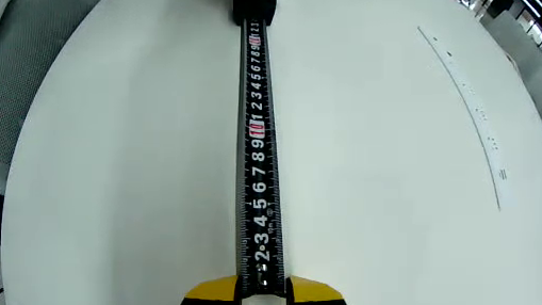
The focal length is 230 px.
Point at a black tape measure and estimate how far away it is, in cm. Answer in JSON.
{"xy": [260, 241], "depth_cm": 12.0}
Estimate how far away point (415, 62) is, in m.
0.214
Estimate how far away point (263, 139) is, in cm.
14.8
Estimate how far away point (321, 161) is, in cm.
15.8
